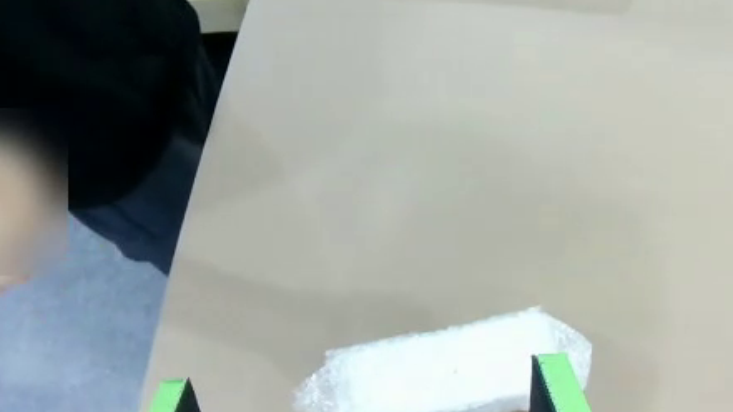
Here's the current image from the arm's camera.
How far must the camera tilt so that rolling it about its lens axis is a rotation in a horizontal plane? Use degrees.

26

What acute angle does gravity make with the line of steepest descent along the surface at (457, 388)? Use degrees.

89

